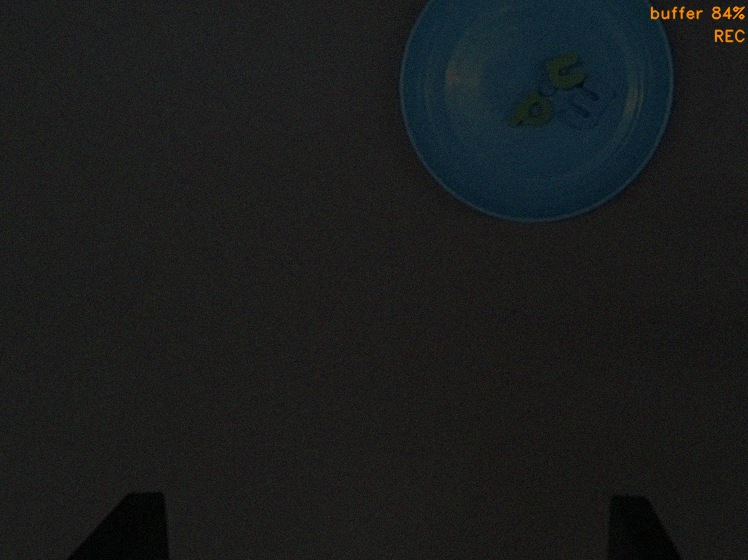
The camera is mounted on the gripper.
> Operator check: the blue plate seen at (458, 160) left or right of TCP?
right
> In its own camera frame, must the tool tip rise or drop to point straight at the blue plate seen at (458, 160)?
up
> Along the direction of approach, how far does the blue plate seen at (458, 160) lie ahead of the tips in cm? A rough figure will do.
43
